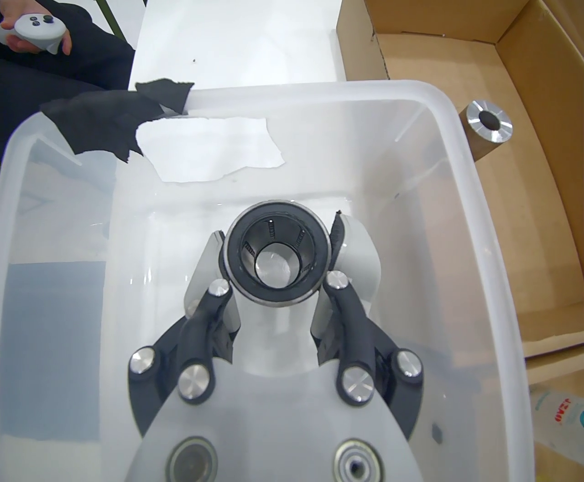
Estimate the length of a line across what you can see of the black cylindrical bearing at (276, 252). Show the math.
Actual size ≈ 5.1 cm
Edges: (252, 300), (301, 205)
Size in the image = √((301 − 252)² + (300 − 205)²) = 107 px
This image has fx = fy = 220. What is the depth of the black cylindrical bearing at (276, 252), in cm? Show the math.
Depth = focal length × actual size ÷ size in the image = 220 × 5.1 ÷ 107 = 10.5 cm
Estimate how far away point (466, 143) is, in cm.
8.6
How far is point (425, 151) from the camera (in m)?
0.10
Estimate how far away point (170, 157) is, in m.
0.12
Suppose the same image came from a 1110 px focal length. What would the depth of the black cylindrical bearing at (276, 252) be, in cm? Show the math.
Depth = focal length × actual size ÷ size in the image = 1110 × 5.1 ÷ 107 = 52.9 cm
